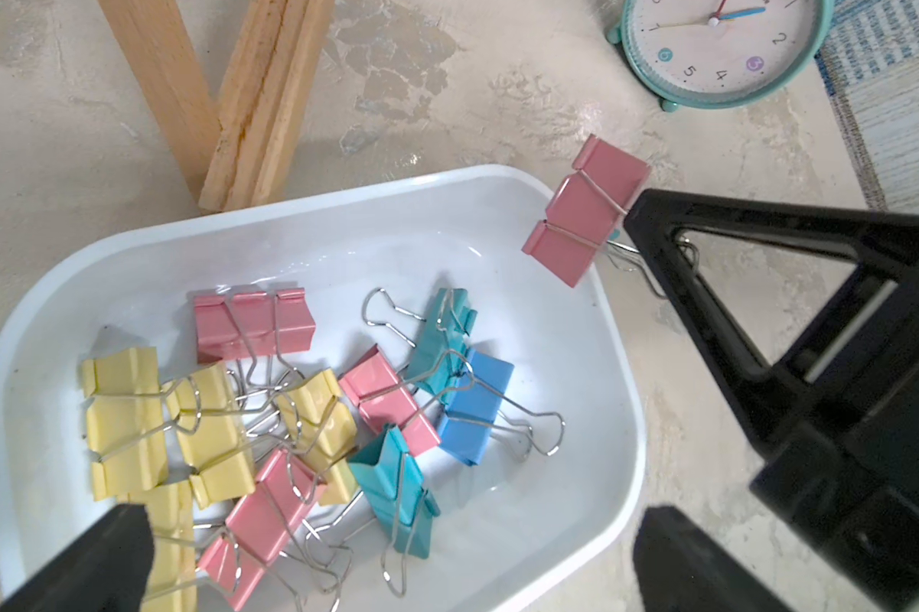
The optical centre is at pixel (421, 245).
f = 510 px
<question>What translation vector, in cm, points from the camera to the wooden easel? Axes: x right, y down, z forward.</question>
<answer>(-6.8, -3.5, 20.9)</answer>
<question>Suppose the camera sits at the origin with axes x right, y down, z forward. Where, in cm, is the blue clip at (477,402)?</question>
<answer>(3.9, 7.8, 26.1)</answer>
